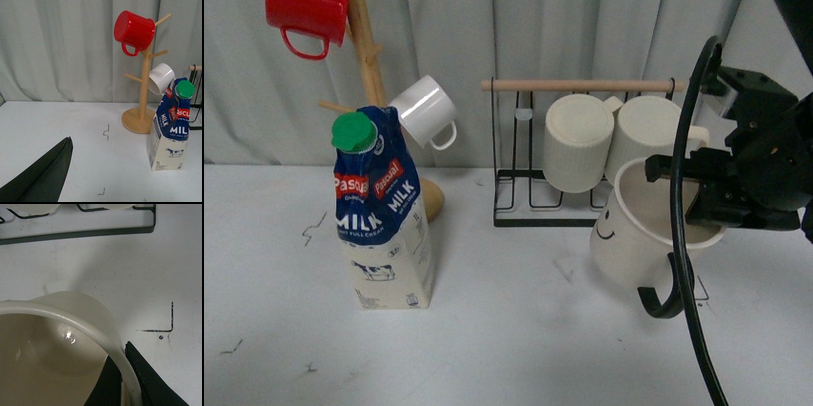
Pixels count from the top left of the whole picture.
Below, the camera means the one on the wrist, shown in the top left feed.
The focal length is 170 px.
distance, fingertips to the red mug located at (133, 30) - 11.6 in.
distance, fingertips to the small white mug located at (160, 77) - 14.6 in.
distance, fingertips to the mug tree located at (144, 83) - 14.1 in.
